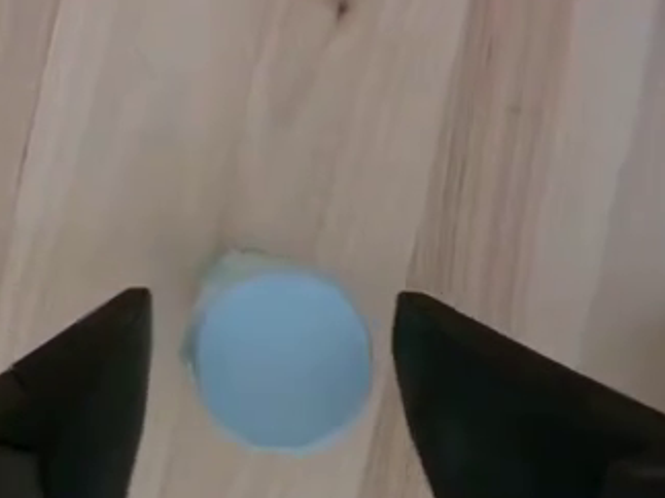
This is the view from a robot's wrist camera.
In this image, the depth of the upright bluish bottle near column 274, row 350 is roughly 3.9 inches.
The z-distance from the camera to the surface at column 108, row 42 is 5.8 inches.
Measured in 3D, the distance from the upright bluish bottle near column 274, row 350 to the surface at column 9, row 101 is 3.7 inches.
